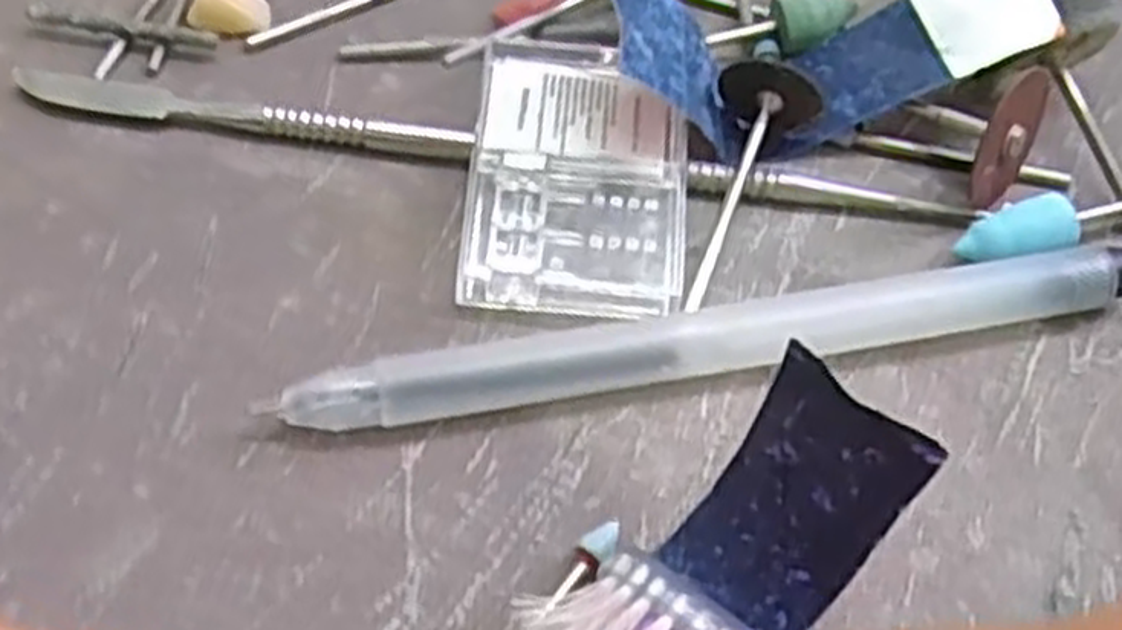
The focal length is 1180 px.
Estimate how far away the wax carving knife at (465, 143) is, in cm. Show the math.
Edge pixels: (17, 84), (984, 214)
Actual span across the view ~ 15.6 cm
Span in the image = sqrt((984 - 17)**2 + (214 - 84)**2) = 976 px
Depth = focal length * actual span / span in the image = 1180 * 15.6 / 976 = 18.9 cm
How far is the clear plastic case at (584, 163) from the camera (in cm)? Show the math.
Edge pixels: (570, 44), (570, 316)
Actual span across the view ~ 4.2 cm
Span in the image = 316 - 44 = 272 px
Depth = focal length * actual span / span in the image = 1180 * 4.2 / 272 = 18.2 cm
